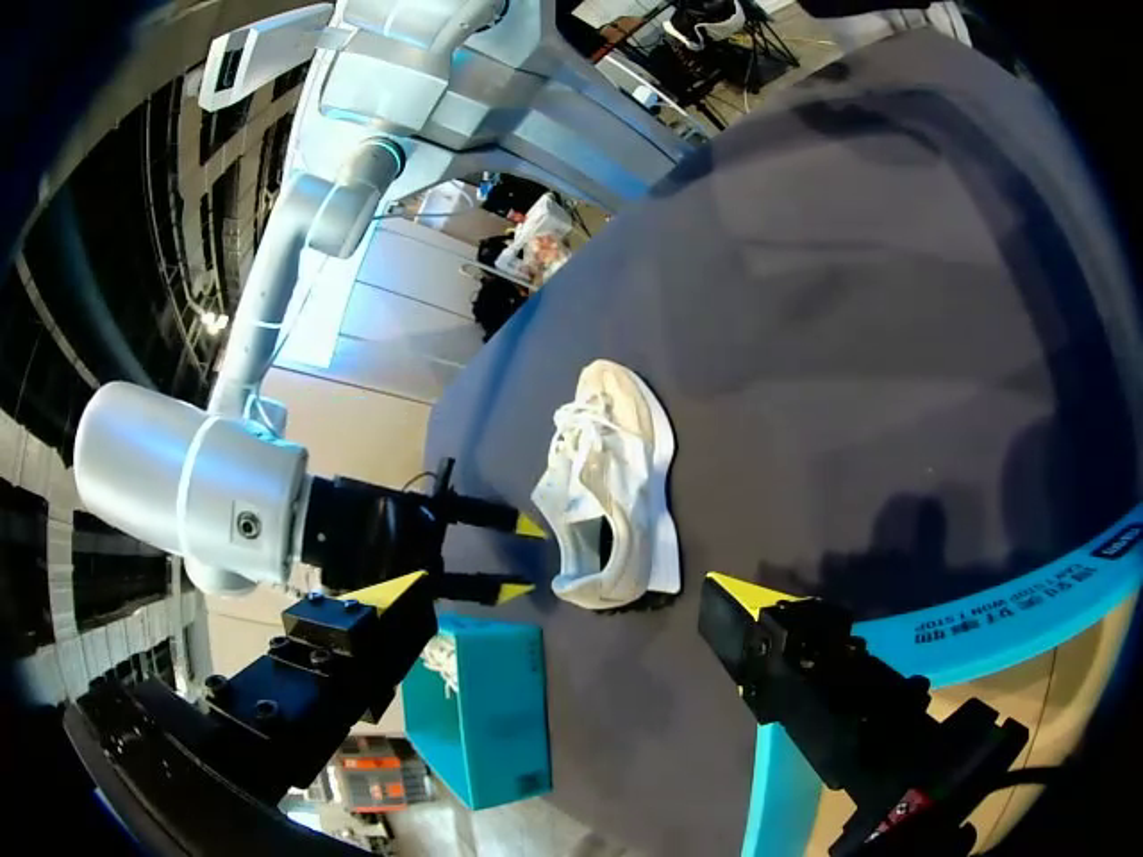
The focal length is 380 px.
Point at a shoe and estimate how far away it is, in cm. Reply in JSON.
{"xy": [600, 490], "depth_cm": 33.8}
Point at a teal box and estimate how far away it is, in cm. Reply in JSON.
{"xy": [483, 736], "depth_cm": 39.0}
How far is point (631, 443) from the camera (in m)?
0.374
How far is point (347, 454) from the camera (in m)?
2.036
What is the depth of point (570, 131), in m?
0.621
